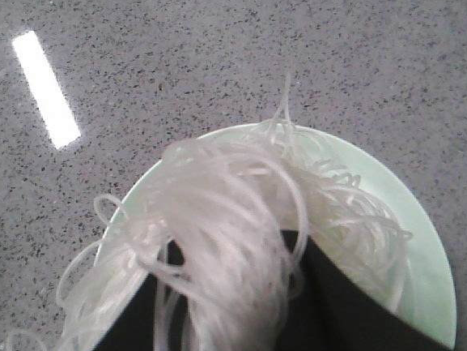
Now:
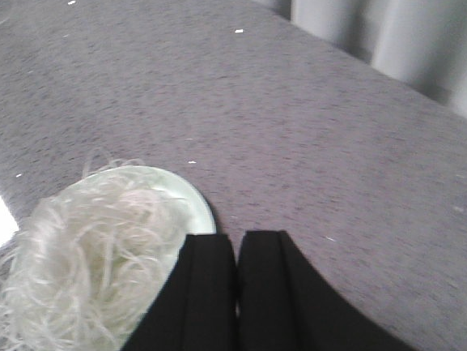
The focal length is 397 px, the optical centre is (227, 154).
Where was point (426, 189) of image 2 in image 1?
out of view
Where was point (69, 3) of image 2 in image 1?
out of view
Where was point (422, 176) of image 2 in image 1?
out of view
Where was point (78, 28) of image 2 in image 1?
out of view
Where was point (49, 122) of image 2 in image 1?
[158, 30]
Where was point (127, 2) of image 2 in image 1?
out of view
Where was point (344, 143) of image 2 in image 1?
out of view
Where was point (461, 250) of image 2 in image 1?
out of view
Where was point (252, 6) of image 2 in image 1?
out of view
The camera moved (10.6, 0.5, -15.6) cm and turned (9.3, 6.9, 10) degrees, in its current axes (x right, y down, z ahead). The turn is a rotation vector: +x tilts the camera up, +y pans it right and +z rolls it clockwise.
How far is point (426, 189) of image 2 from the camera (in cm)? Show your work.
Match in image 1: out of view, so can't triangulate
Estimated depth ≈ 37.9 cm
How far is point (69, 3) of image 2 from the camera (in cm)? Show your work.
Match in image 1: out of view, so can't triangulate
Estimated depth ≈ 62.3 cm
